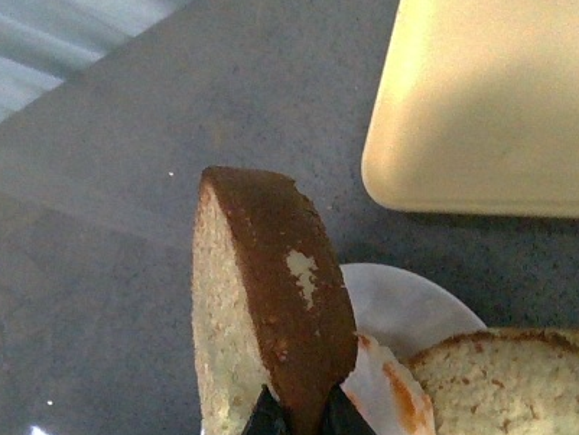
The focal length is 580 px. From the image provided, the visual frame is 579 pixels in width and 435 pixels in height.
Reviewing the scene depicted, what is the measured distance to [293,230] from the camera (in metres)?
0.107

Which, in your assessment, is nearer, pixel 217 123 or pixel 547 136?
pixel 547 136

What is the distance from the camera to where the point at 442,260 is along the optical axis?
280 millimetres

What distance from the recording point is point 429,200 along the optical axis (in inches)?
11.49

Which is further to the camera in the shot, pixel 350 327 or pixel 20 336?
pixel 20 336

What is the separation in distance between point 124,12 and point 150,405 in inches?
17.13

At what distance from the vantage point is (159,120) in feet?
1.840

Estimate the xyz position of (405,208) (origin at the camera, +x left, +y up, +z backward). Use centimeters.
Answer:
(-5.8, 0.4, -29.5)

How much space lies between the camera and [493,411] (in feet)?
0.610

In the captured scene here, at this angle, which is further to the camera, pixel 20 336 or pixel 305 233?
pixel 20 336

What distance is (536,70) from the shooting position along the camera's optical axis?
275 millimetres

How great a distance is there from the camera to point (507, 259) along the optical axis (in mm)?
256

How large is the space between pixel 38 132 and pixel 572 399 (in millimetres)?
869

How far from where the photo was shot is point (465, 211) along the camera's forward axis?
27.2 centimetres

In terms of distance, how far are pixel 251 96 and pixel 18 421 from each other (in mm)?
456

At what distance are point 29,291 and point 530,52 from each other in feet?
2.072

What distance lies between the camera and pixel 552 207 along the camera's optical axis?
0.803ft

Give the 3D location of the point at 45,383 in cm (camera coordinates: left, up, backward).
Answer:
(26.2, -17.7, -58.8)

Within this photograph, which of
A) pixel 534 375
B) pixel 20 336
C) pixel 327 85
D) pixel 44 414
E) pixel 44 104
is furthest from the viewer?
pixel 44 104

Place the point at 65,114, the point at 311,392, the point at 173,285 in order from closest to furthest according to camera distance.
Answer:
the point at 311,392, the point at 173,285, the point at 65,114

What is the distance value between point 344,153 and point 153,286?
0.216m

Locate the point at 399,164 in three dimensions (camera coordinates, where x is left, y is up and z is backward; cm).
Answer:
(-5.8, 2.8, -31.6)

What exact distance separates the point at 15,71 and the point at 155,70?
14.20 inches
